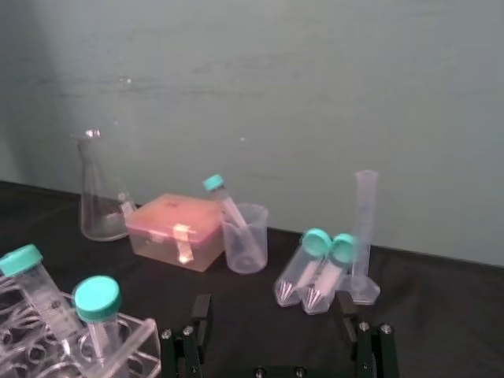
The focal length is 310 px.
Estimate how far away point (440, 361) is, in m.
0.263
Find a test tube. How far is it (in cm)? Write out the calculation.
Pixel: (316, 244)
Edges: (290, 261), (313, 274)
Span in pixels = sqrt((313 - 290)^2 + (274 - 261)^2) = 26 px
Actual span ≈ 3.1 cm
Depth = focal length * actual span / span in pixels = 310 * 3.1 / 26 = 37.0 cm
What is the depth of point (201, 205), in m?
0.430
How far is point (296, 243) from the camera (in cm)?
43.7
